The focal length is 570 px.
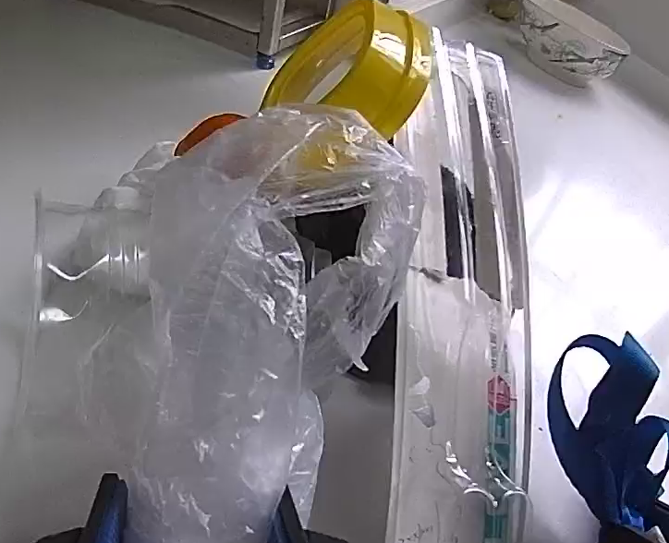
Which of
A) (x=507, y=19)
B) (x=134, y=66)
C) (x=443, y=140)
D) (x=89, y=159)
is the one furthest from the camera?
(x=507, y=19)

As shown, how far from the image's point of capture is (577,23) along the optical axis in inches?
20.16

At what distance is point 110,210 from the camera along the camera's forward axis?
0.585ft

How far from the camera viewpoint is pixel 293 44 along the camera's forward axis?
0.367 metres

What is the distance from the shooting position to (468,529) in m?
0.147

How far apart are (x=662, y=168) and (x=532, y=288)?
283mm

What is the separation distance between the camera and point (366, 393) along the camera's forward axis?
0.192m

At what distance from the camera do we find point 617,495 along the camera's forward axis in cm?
15.1

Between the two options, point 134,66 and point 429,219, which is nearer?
point 429,219

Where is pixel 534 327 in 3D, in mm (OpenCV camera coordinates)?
(90, 22, 240)

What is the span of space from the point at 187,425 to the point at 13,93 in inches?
10.47

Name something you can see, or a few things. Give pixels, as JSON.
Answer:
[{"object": "yellow ring lid", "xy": [356, 58]}, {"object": "orange cap", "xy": [208, 132]}, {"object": "crumpled clear plastic bag", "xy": [240, 321]}, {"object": "clear cup", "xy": [74, 275]}]

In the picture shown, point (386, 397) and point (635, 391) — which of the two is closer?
point (635, 391)

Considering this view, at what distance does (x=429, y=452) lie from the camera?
148 mm

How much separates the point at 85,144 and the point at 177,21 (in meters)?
0.157

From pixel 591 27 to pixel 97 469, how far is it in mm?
591

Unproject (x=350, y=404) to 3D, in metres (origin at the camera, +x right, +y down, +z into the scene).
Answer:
(0.006, 0.044, 0.187)

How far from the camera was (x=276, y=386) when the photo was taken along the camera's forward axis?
104mm
